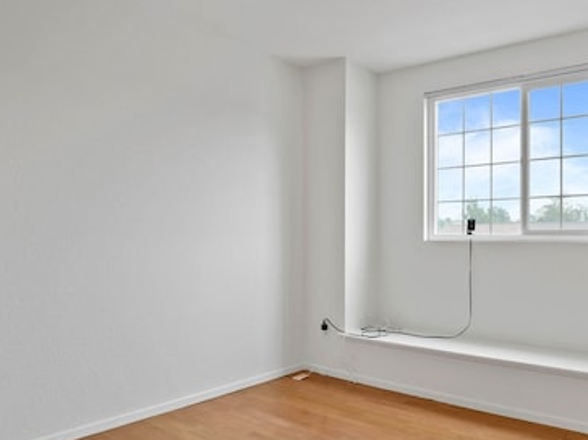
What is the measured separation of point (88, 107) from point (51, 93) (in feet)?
0.69

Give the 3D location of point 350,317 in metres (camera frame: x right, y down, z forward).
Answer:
(0.45, 0.78, 4.17)

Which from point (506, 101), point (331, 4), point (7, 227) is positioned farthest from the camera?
point (506, 101)

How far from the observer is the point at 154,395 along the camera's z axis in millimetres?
3300

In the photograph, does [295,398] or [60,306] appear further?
[295,398]

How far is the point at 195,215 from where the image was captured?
358 centimetres

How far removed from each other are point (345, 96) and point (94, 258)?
2278mm

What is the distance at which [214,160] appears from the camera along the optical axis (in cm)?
372

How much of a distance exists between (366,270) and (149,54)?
235 centimetres

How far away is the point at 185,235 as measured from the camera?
11.6ft

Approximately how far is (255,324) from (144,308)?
98cm

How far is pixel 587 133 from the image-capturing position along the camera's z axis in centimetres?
355

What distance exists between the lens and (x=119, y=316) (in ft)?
10.3

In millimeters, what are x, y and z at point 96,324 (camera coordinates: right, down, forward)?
(-1128, 600, 3033)

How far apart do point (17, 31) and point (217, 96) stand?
52.8 inches

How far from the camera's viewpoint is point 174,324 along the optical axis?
3.43m

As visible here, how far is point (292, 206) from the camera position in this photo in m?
4.34

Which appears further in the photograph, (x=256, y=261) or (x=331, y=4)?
(x=256, y=261)

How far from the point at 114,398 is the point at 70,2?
2260 mm

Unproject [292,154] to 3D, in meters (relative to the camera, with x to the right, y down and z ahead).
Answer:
(-0.01, -0.54, 4.35)

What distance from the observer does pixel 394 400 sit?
356cm

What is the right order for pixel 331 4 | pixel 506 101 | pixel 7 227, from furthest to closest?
pixel 506 101 > pixel 331 4 > pixel 7 227

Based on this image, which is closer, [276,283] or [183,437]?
[183,437]
